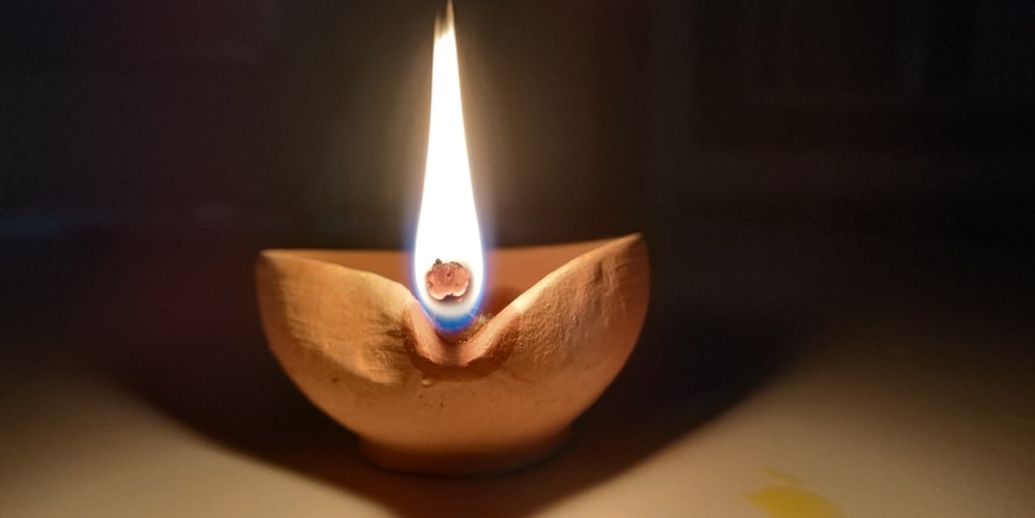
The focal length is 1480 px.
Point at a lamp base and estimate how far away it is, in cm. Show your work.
Location: (463, 458)
Endpoints: (363, 456), (566, 441)
Apparent size = sqrt((566 - 363)^2 + (456 - 441)^2) = 204 px
Real size ≈ 3.5 cm
Depth = focal length * real size / apparent size = 1480 * 3.5 / 204 = 25.4 cm
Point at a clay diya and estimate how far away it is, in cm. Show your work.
Location: (465, 377)
Endpoints: (275, 352), (636, 340)
Apparent size = sqrt((636 - 275)^2 + (352 - 340)^2) = 361 px
Real size ≈ 5.9 cm
Depth = focal length * real size / apparent size = 1480 * 5.9 / 361 = 24.2 cm
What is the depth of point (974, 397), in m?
0.277
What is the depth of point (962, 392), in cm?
27.9
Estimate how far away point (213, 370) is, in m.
0.304
